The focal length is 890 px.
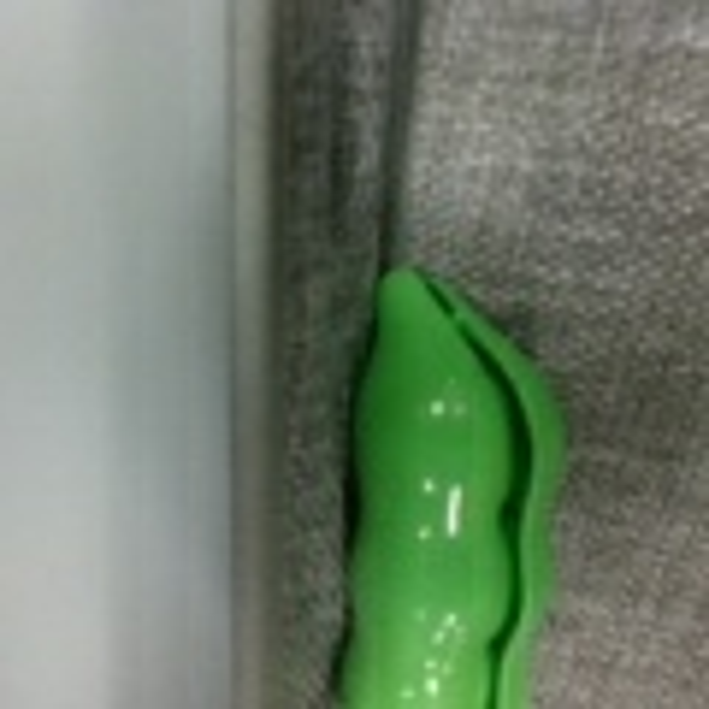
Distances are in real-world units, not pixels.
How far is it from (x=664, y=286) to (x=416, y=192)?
0.143 ft

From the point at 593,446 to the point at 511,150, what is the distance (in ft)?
0.172

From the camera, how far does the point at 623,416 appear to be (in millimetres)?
154

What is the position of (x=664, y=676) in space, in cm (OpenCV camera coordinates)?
(5.1, 5.4, 16.6)

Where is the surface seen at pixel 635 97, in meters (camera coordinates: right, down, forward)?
(0.039, -0.045, 0.142)

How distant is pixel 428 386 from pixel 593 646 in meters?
0.066

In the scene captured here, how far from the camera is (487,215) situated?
0.486 feet

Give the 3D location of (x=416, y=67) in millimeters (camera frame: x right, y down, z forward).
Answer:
(5, -51, 144)

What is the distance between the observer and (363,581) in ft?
0.340

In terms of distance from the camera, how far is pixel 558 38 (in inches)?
5.55

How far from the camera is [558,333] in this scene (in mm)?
152

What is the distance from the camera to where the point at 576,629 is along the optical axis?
0.547ft

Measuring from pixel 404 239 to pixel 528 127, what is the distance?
1.05 inches

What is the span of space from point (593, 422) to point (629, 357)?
0.013m

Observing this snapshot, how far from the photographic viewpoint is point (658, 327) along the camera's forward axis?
150 mm

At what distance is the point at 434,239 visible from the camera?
0.150 metres

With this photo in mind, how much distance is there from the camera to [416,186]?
0.487 ft

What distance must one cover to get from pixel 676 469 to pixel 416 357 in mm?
52
